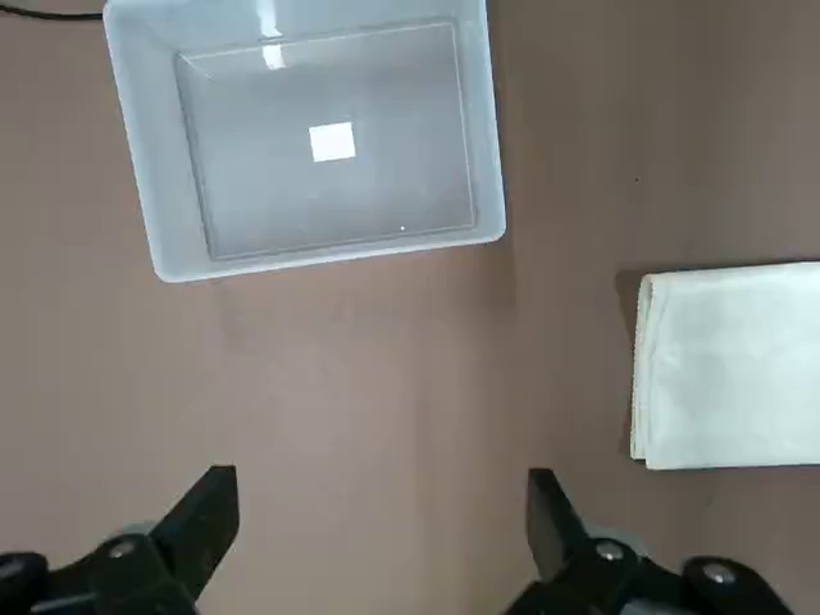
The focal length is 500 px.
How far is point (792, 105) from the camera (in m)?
0.523
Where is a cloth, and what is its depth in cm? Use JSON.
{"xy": [727, 338], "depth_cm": 55.2}
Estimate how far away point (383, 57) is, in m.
0.518
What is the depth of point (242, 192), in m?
0.540
